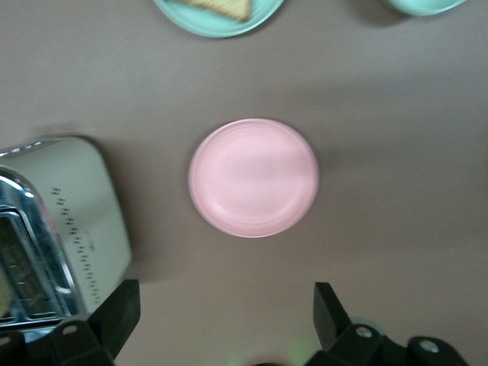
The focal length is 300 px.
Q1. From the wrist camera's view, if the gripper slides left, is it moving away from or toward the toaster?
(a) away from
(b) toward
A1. b

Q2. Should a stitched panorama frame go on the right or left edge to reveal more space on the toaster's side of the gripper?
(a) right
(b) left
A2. b

